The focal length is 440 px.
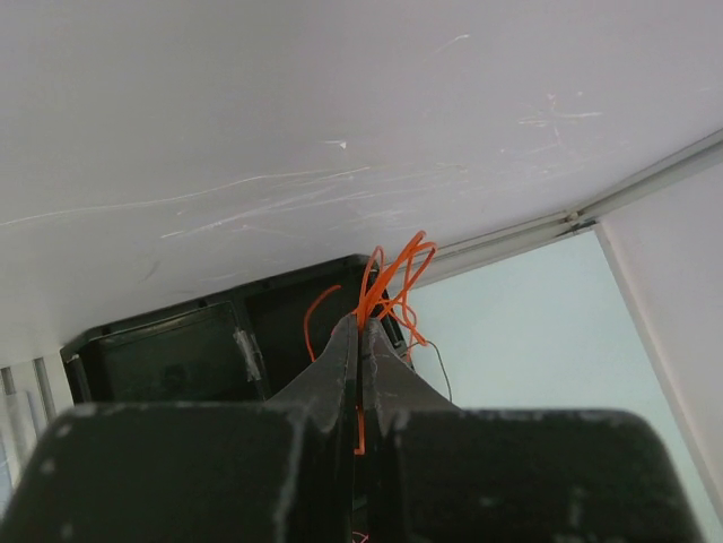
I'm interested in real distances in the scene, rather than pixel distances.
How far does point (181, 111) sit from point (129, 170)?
41 mm

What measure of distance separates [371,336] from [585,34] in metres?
0.161

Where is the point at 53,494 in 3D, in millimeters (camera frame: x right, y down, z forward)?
(-22, 15, 31)

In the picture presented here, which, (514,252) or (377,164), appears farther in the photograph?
(514,252)

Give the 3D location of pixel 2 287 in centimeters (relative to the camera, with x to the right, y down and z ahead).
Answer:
(-20.4, 0.7, 24.6)

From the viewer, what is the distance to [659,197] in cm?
60.3

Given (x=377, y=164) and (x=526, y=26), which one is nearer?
(x=526, y=26)

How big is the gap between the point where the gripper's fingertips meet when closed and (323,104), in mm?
88

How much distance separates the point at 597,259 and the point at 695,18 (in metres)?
0.518

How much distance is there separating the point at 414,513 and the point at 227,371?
0.505m

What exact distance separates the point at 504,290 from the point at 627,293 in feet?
0.704

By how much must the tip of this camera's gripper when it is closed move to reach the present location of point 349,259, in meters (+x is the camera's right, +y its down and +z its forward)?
(-0.016, -0.035, 0.341)

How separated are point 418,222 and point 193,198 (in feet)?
0.869

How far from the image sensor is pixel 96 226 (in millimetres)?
212

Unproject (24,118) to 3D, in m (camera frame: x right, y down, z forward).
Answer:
(-0.099, -0.045, 0.127)

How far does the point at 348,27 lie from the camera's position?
0.135 metres

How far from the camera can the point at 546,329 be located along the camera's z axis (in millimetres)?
622

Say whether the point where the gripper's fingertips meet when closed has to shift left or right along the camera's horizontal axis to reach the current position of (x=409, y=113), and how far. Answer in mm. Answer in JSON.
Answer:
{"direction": "right", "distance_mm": 22}

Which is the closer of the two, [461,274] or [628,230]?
[461,274]

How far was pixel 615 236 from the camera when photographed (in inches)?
26.78

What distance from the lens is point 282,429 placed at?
35mm

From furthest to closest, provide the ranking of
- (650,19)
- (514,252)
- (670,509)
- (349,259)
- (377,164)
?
1. (514,252)
2. (349,259)
3. (377,164)
4. (650,19)
5. (670,509)

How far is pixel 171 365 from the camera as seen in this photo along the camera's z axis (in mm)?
487

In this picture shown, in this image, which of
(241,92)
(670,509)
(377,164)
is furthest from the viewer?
(377,164)

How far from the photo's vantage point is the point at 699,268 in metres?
0.579

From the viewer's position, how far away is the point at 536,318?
62.2cm

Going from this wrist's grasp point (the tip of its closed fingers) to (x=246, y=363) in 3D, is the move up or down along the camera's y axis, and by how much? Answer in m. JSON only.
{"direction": "down", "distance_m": 0.070}
